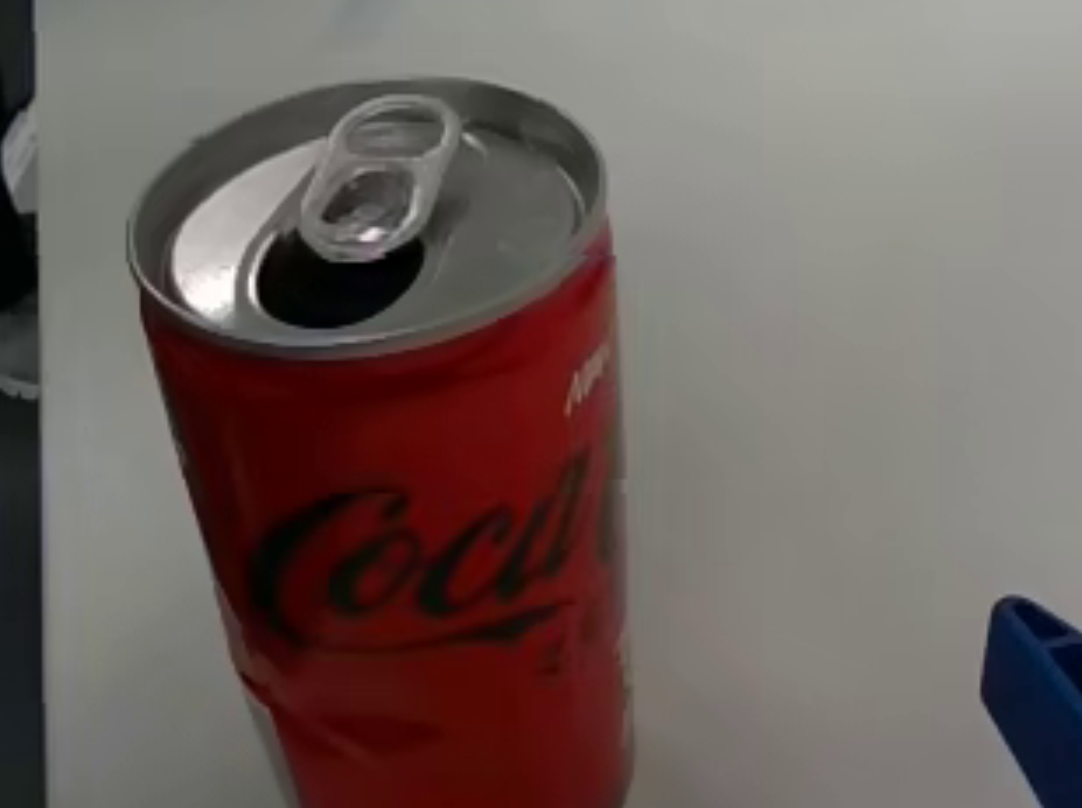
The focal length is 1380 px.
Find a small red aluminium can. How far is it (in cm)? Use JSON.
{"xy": [411, 505], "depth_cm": 14.0}
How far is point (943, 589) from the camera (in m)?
0.23
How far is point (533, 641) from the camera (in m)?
0.16
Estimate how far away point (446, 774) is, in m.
0.17
